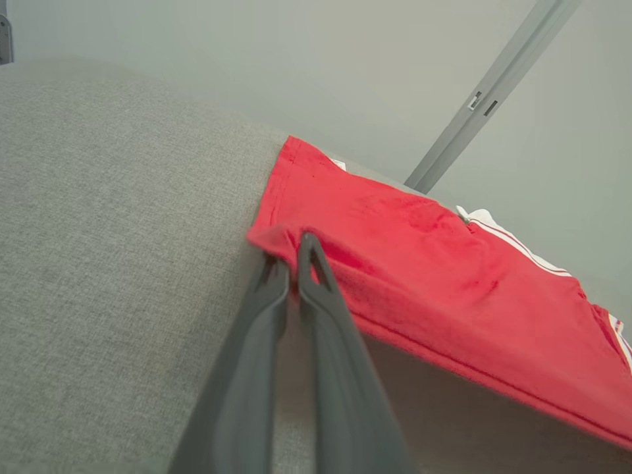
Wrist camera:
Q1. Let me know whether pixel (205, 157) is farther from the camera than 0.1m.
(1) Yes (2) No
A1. (1)

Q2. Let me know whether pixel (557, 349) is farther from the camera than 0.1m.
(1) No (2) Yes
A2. (2)

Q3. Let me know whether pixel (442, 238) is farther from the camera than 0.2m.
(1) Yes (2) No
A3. (1)

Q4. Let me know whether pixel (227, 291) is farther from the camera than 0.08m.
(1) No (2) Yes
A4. (2)

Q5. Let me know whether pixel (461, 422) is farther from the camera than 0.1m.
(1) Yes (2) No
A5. (1)

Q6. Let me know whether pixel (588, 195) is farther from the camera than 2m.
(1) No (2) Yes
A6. (1)

